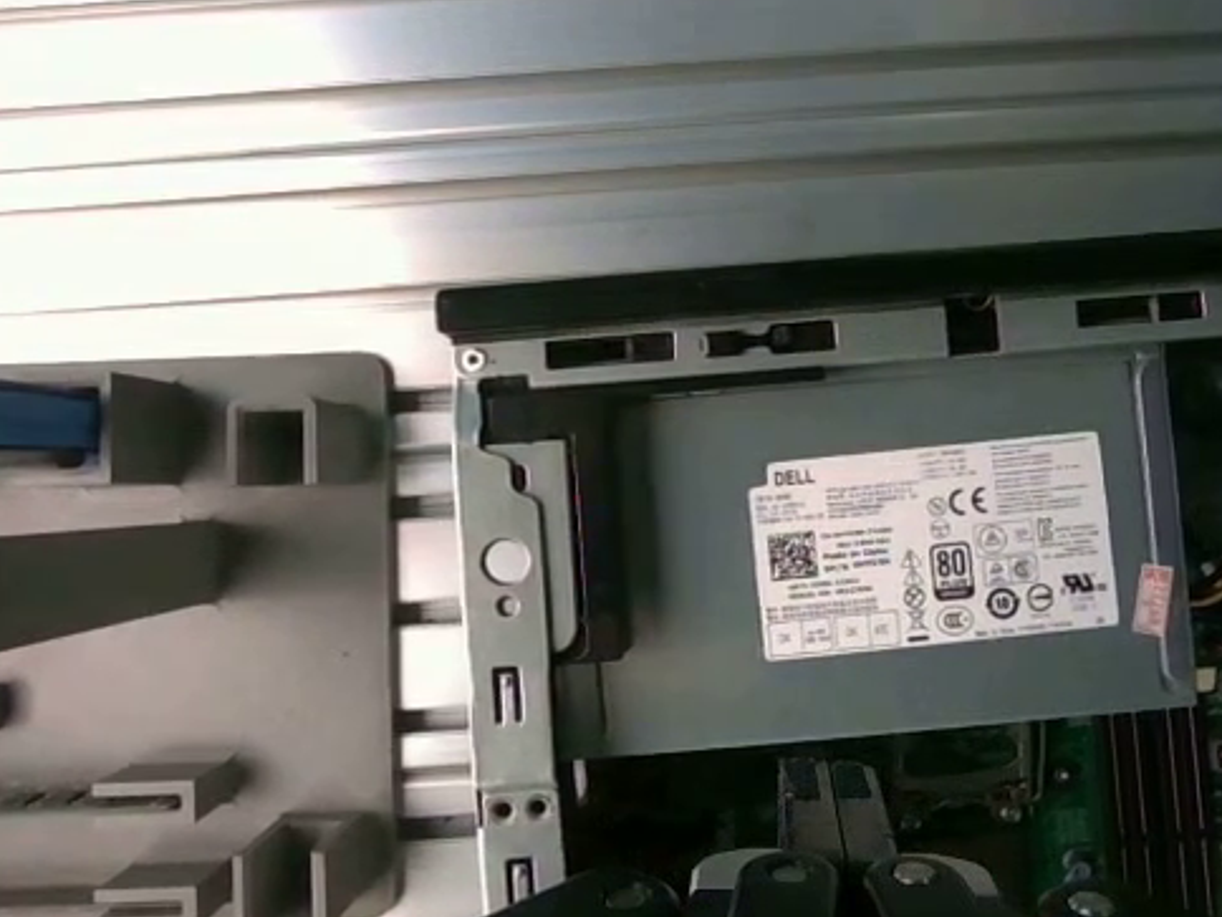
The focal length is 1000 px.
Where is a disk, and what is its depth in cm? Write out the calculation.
Pixel: (3, 420)
Edge pixels: (10, 452), (17, 382)
Size in pixels = √((17 - 10)² + (452 - 382)²) = 70 px
True size ≈ 2.1 cm
Depth = focal length · true size / size in pixels = 1000 · 2.1 / 70 = 30.0 cm
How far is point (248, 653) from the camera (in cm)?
36.5
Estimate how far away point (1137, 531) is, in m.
0.217
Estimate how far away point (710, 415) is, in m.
0.217
